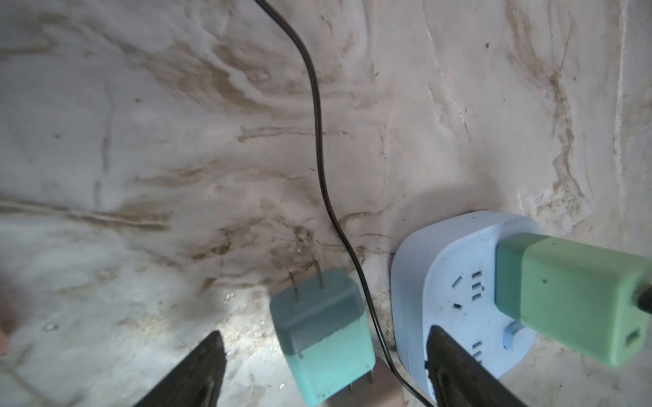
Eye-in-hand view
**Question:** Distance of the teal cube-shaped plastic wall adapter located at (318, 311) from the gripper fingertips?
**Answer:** 1.1 centimeters

